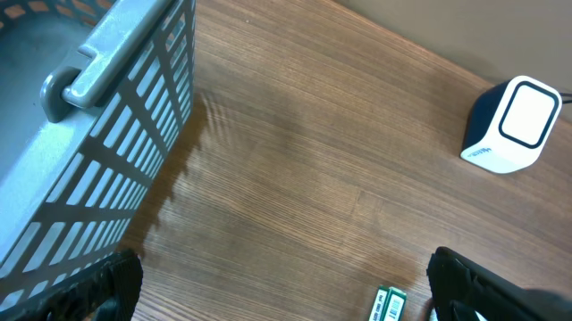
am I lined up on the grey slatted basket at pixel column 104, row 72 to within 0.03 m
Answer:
nope
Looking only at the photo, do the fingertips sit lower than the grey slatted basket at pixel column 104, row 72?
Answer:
Yep.
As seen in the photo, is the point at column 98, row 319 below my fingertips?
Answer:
Yep.
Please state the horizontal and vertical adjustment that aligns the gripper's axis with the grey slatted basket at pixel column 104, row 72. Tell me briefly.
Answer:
You'd move 0.07 m left and 0.05 m up.
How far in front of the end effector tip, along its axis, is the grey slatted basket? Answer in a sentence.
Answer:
The fingertips would draw level with the grey slatted basket after a forward move of 0.04 m.
